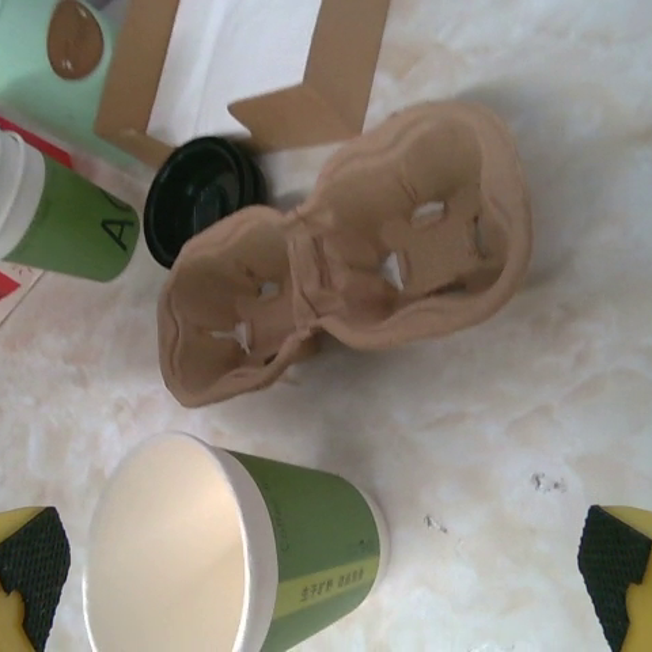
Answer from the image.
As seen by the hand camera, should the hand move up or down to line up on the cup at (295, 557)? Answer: Down
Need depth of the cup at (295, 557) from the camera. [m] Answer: 0.181 meters
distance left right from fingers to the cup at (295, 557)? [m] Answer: Left 0.009 meters
